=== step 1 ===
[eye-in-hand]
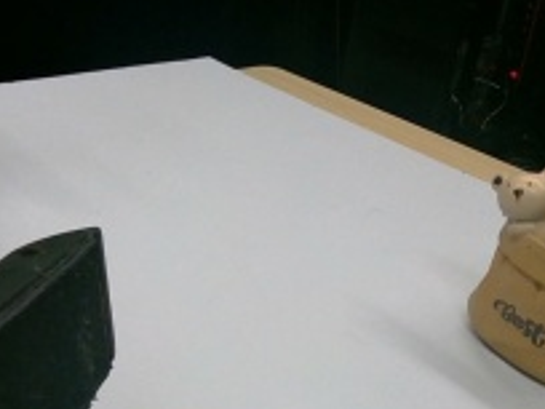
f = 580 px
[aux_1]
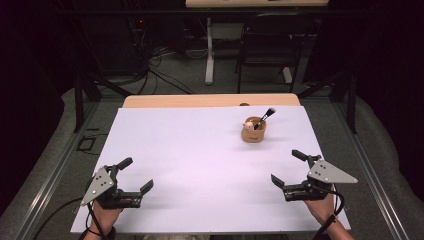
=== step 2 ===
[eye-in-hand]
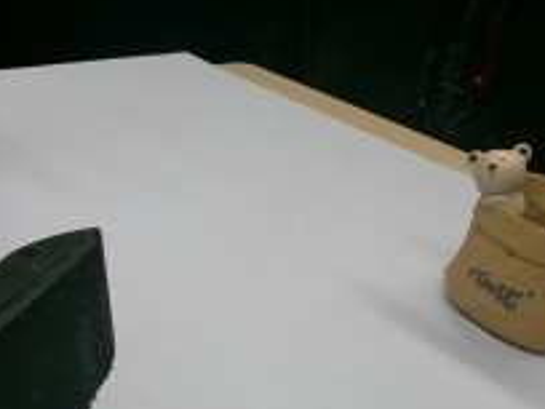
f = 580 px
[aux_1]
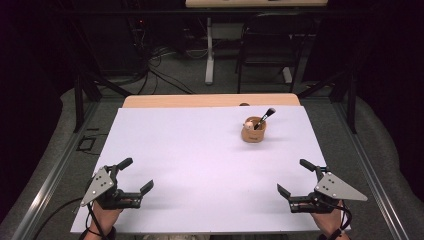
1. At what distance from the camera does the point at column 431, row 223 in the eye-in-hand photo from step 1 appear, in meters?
It's 0.427 meters away.
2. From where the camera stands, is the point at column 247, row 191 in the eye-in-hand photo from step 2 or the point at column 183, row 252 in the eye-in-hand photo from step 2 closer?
Pretty sure it's the point at column 183, row 252 in the eye-in-hand photo from step 2.
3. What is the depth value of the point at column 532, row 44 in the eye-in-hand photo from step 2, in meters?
The camera is 1.956 meters from the point at column 532, row 44 in the eye-in-hand photo from step 2.
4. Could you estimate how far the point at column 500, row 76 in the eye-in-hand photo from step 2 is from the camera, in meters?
Roughly 2.077 meters.
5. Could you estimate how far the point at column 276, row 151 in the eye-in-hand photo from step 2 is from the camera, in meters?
Depth: 0.530 meters.
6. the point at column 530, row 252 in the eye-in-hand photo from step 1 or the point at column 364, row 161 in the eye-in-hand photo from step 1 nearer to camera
It looks like the point at column 530, row 252 in the eye-in-hand photo from step 1 is nearer.
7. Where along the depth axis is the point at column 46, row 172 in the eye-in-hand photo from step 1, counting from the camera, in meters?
Maybe 0.468 meters.
